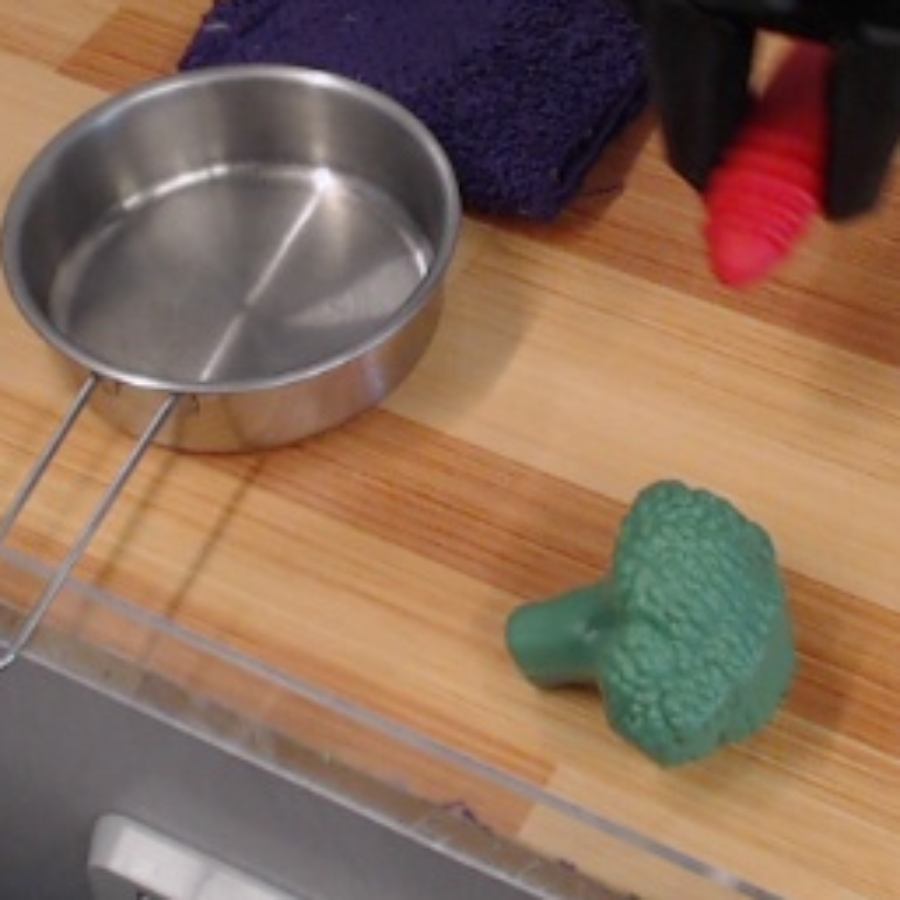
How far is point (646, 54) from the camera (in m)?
0.409
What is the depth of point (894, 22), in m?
0.385
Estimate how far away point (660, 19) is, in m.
0.401
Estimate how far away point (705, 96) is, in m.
0.410
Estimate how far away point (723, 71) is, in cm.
41.8
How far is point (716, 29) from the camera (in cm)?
40.3
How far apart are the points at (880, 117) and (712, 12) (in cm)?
3.7
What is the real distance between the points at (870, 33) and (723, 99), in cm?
4.4
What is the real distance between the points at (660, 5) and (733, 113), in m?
0.046
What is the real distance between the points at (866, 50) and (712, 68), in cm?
3.4
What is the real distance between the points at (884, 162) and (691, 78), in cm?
4.0
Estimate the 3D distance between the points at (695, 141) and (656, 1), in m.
0.034
